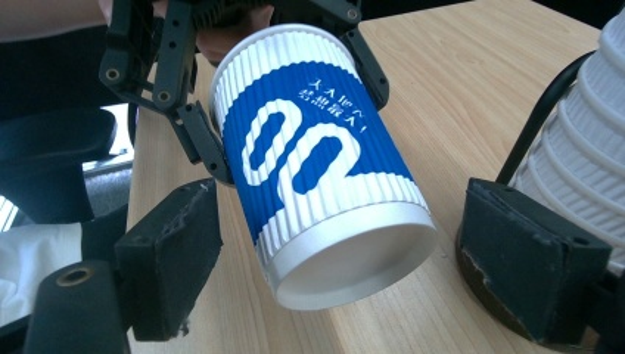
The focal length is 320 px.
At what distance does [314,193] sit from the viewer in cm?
9.3

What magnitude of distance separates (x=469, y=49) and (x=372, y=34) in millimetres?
132

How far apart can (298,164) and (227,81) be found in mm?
53

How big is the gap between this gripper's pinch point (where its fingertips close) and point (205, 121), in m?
0.07

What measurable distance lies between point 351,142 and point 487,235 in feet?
0.15

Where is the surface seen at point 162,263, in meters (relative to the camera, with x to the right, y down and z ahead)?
(-0.029, 0.017, 0.062)

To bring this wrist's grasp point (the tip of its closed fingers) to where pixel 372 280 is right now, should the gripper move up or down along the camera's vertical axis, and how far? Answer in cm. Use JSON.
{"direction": "down", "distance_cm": 3.2}

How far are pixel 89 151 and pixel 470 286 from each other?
1.300ft

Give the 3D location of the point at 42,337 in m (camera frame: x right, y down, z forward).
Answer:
(-0.038, 0.023, 0.045)

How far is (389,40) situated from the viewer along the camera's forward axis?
0.44 metres

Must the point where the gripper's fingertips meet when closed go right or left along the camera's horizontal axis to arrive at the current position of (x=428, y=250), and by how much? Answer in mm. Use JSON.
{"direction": "right", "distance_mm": 29}

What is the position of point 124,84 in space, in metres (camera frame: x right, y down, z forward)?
(-0.079, -0.039, 0.134)

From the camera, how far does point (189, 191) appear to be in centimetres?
8.4

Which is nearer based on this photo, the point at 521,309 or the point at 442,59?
the point at 521,309

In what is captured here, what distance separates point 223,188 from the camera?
275mm

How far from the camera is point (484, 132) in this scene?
30.4 cm

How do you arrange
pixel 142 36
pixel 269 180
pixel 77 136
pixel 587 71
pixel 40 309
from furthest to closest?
pixel 77 136 > pixel 142 36 > pixel 587 71 > pixel 269 180 > pixel 40 309

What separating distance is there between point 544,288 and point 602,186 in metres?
0.09

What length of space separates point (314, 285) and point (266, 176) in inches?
1.54

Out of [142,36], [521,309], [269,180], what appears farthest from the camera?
[142,36]

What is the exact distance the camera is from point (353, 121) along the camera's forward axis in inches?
4.17

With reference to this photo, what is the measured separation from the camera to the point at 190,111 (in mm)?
133

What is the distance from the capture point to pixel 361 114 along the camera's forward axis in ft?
0.36

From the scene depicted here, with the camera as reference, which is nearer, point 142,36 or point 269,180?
point 269,180

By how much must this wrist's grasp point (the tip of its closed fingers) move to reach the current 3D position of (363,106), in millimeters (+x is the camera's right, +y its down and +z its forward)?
(9, -31, 1)

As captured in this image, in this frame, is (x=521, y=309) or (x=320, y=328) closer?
(x=521, y=309)

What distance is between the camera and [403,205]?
0.305ft
